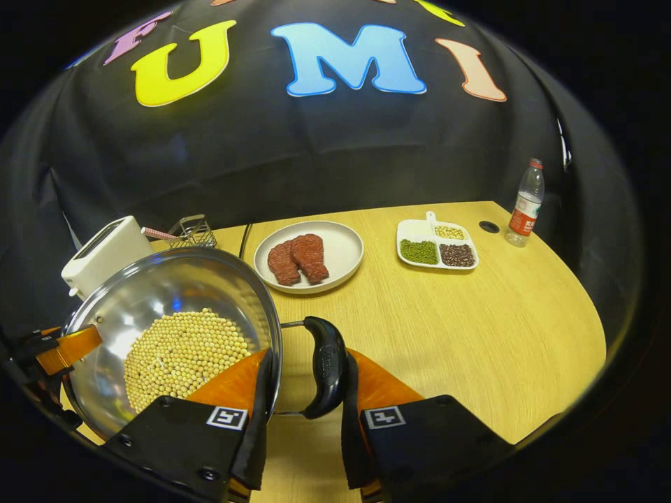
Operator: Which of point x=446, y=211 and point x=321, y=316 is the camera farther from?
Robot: Point x=446, y=211
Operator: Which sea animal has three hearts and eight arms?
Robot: The octopus has three hearts and eight arms.
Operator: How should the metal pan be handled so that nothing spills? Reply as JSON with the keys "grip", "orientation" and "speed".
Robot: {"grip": "hold the black handle firmly", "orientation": "keep the pan level", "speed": "slow and smooth"}
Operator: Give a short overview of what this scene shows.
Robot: A gripper is holding a metal pan of round, pale yellow beans over a light wooden table. Behind it are a round plate with brown meat-like pieces, a white sectioned dish, a plastic bottle and a white appliance that looks like a toaster. A black backdrop with colourful letters hangs at the back.
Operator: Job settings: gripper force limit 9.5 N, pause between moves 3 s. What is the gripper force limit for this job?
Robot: 9.5 N
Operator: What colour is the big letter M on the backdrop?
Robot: The letter M is light blue.
